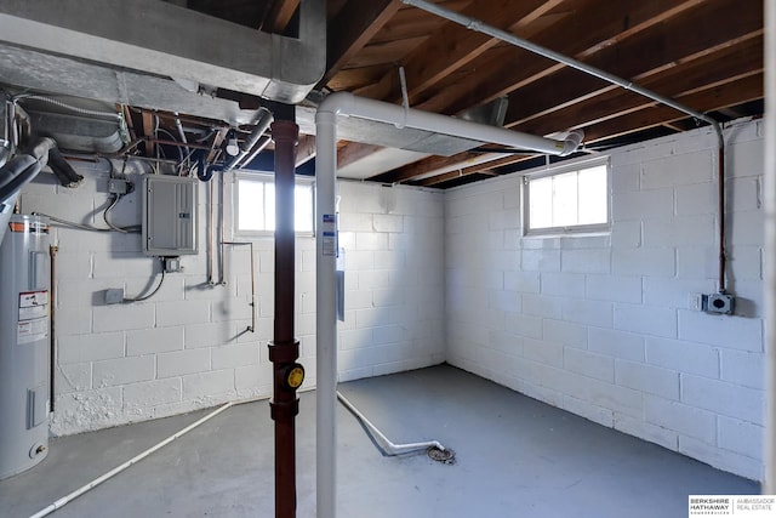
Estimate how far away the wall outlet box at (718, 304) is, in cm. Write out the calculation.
Opposite edges: (702, 303), (734, 303)
True span ≈ 19.4 cm
Apparent span = 734 − 702 = 32 px
Focal length ≈ 390 px
Distance from the camera = focal length × true span ÷ apparent span = 390 × 19.4 ÷ 32 = 236.4 cm
